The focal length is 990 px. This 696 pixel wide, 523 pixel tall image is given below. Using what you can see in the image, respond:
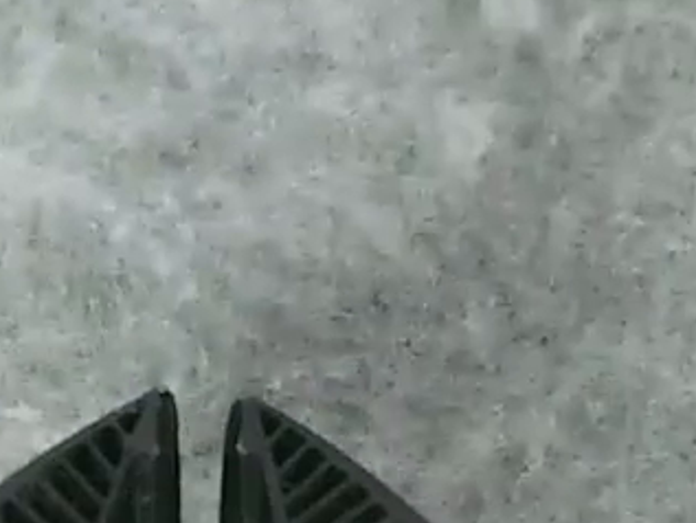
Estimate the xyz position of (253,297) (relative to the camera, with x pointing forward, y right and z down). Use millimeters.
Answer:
(163, -16, 6)

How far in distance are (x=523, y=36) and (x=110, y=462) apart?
10.3 centimetres

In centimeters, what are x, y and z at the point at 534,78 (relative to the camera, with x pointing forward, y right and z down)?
(17.5, 3.2, -3.2)

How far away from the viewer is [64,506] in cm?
10.5

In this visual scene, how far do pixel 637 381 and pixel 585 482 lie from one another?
2.0 cm

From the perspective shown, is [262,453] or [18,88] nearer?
[262,453]

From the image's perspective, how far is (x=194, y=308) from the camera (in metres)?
0.160

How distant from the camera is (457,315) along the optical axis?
170mm

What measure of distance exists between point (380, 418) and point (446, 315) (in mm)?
21

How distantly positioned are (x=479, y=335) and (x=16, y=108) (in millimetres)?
86

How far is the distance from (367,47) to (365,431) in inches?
2.56

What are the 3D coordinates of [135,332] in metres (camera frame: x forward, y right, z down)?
(0.158, -0.035, 0.012)

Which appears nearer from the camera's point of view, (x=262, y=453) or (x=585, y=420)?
(x=262, y=453)

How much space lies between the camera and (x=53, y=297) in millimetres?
157

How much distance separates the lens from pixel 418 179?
0.170 meters

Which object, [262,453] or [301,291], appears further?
[301,291]

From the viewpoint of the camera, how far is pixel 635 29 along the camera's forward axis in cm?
17.9

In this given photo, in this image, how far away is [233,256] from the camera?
0.162m

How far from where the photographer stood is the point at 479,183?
0.564 ft

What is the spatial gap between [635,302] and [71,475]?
10.6 centimetres

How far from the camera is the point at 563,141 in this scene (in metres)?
0.175
